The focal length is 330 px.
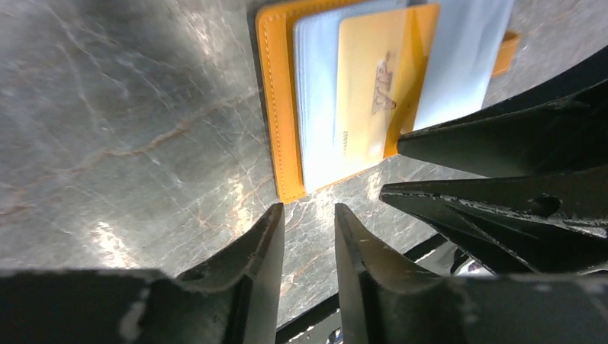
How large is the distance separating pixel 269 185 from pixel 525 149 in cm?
12.7

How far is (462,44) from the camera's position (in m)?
0.171

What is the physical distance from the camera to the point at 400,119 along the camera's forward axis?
0.183m

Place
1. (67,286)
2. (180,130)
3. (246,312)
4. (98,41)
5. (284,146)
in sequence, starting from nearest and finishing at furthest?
(67,286)
(246,312)
(98,41)
(180,130)
(284,146)

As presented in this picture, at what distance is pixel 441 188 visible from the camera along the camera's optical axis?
146 millimetres

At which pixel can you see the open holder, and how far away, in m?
(274, 100), 0.143 m

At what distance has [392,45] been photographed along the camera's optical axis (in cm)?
15.0

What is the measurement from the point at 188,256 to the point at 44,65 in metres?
0.109

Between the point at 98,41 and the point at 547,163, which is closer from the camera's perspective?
the point at 98,41

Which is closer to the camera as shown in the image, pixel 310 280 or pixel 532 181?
pixel 532 181

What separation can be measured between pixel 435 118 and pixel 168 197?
6.13 inches

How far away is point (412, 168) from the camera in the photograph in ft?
0.811

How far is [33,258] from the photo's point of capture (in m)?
0.132

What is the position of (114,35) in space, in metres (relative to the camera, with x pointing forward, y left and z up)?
(0.104, 0.060, 0.043)

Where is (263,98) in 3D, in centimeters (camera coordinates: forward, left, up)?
(14.5, 1.8, 3.2)

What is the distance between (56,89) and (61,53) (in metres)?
0.012

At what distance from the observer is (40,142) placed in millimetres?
111

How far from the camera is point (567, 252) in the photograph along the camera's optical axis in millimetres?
124

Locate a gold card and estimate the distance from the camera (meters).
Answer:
(373, 84), 0.159 meters
